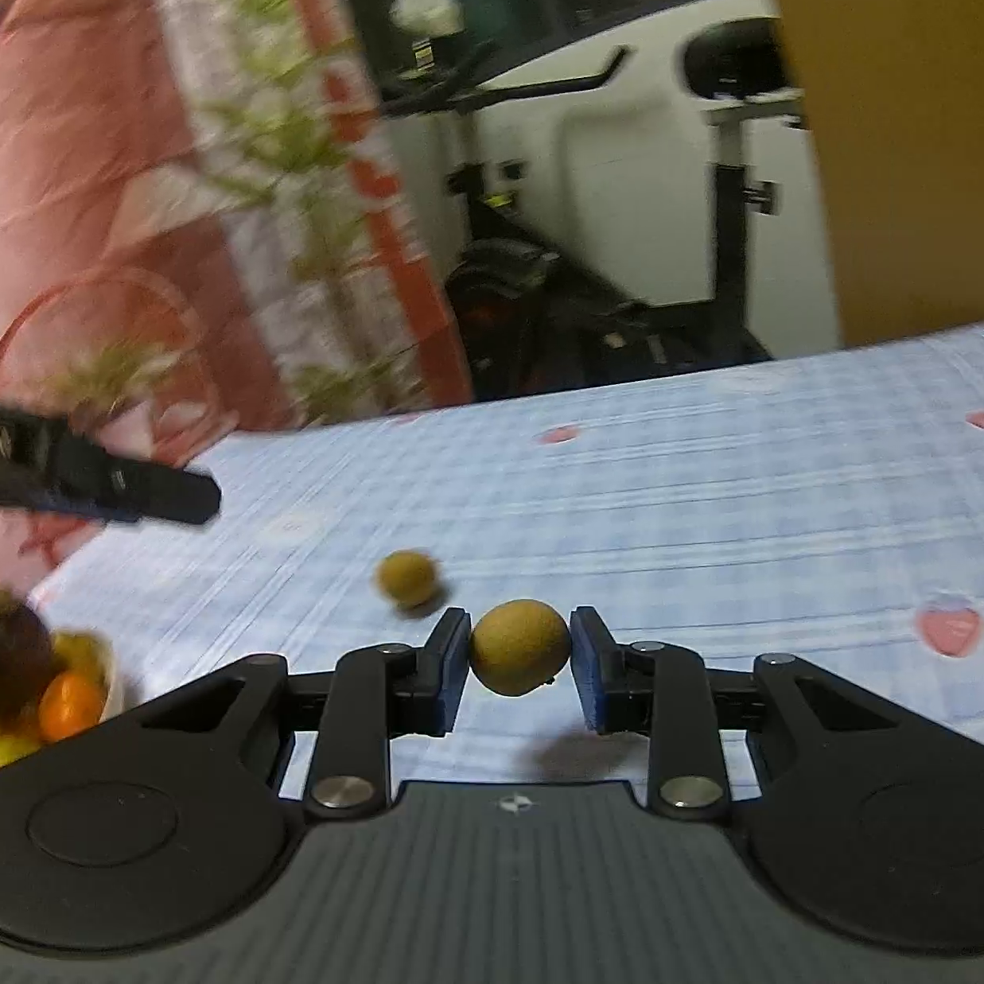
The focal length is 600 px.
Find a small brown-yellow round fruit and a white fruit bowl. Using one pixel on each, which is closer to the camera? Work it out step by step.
Small brown-yellow round fruit: at (520, 647), depth ≈ 12.6 cm
White fruit bowl: at (110, 678), depth ≈ 21.4 cm
Comparison: 12.6 < 21.4
Closer: small brown-yellow round fruit
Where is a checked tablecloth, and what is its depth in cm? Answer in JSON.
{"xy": [759, 523], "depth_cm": 24.0}
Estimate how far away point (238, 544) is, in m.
0.37
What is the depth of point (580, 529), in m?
0.28
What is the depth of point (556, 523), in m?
0.29
